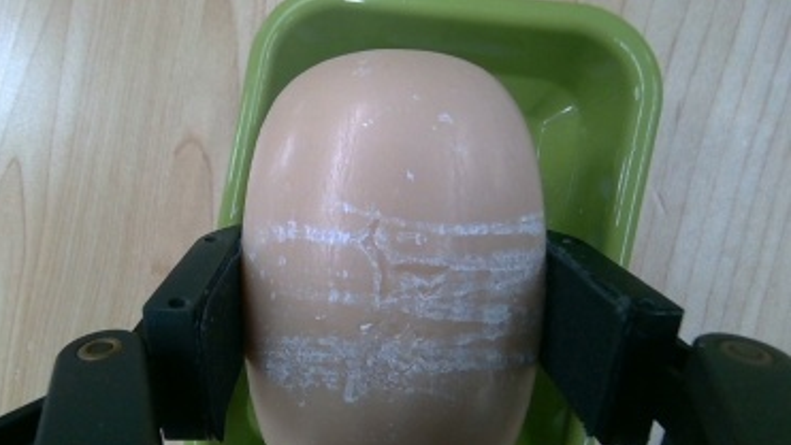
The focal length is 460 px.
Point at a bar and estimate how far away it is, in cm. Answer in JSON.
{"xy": [393, 275], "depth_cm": 7.3}
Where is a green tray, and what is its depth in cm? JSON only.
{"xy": [623, 126], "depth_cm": 10.0}
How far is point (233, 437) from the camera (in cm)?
11.0
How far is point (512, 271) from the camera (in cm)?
7.6
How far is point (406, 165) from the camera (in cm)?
7.3
